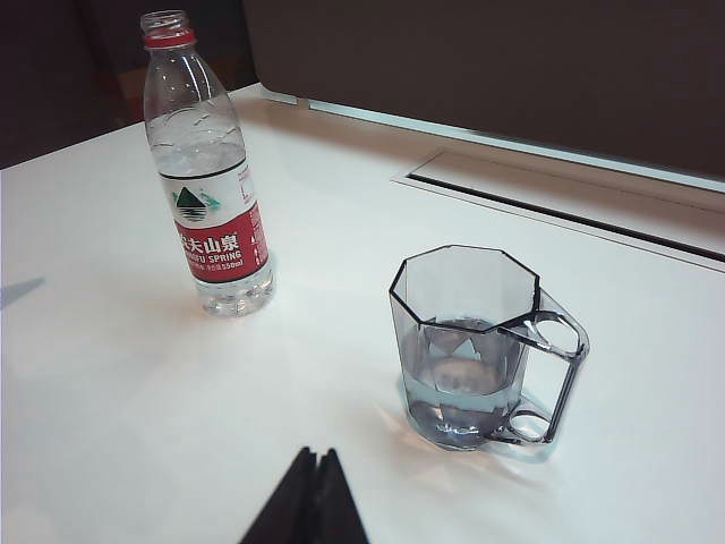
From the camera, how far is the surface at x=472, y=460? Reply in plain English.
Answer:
Roughly 30.7 cm from the viewpoint.
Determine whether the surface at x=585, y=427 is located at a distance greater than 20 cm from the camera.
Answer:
Yep.
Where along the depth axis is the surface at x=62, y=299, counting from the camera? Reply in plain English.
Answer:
That's 46.5 cm.
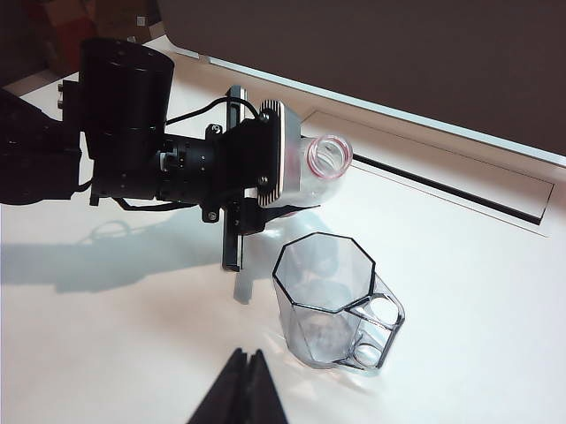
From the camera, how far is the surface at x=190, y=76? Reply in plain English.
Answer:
Roughly 82.9 cm from the viewpoint.
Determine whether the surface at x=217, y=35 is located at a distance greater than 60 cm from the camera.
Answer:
Yep.
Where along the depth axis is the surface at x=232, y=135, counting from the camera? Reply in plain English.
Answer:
That's 31.9 cm.
